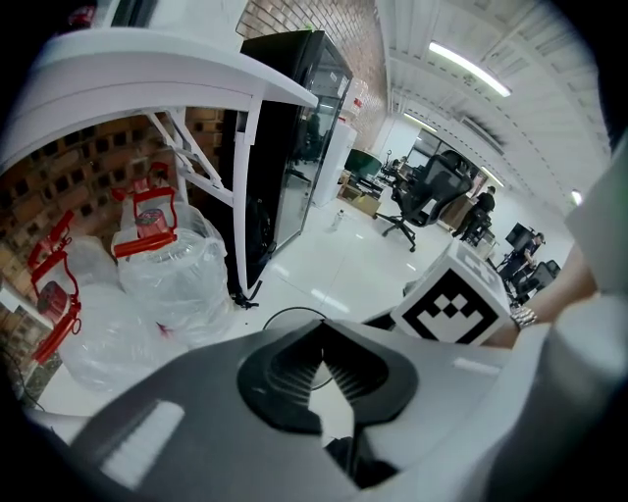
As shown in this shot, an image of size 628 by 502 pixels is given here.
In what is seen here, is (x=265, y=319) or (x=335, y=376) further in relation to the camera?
(x=265, y=319)

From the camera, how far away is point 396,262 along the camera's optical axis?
1290 mm

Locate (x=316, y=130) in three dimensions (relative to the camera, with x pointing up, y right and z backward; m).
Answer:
(0.512, -0.006, -0.543)

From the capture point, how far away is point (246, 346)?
0.209 feet

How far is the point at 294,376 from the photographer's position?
0.073 metres

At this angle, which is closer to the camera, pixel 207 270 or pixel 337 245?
pixel 207 270

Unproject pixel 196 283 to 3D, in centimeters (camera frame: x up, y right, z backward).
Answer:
(-7.5, -25.6, -25.7)

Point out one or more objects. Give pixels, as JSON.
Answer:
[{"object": "black glass-door cabinet", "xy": [289, 136]}, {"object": "clear plastic bags", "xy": [168, 269]}]

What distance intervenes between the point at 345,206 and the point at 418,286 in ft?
6.115

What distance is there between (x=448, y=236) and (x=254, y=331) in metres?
4.404

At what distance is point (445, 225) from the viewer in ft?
10.843

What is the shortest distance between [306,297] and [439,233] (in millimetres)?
3475

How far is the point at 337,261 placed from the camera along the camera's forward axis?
3.404 feet

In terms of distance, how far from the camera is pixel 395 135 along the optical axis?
3860 mm

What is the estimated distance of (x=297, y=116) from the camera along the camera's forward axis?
39.9 cm

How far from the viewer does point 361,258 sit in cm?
116.2

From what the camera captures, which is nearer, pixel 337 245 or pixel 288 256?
pixel 288 256

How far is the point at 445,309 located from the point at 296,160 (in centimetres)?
65.0
